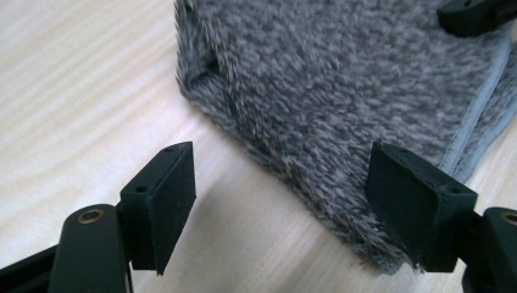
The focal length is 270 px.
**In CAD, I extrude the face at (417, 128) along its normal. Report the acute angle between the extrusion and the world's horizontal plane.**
87 degrees

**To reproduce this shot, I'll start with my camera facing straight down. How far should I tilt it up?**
23 degrees

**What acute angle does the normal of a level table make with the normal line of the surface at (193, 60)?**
54 degrees

